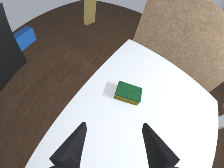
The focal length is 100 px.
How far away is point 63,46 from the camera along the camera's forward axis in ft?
5.460

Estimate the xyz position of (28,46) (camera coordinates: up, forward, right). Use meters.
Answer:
(0.875, 1.599, -1.950)

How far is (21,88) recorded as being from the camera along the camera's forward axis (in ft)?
3.641

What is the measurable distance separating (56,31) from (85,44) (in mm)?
1065

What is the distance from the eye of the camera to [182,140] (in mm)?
282

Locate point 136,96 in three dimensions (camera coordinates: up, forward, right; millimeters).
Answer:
(-43, 322, 82)

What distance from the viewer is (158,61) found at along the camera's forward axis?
1.622 ft

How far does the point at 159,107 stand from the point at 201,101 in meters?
0.340

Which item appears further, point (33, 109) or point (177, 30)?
point (33, 109)

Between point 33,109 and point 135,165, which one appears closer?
point 135,165

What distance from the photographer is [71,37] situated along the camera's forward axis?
72.56 inches

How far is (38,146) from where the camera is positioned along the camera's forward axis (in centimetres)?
21.6

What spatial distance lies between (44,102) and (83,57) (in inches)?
36.99

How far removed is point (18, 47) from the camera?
1052 mm

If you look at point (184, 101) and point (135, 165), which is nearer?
point (135, 165)

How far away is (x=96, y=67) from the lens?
149.6 centimetres

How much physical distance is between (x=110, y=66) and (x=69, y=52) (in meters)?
1.492
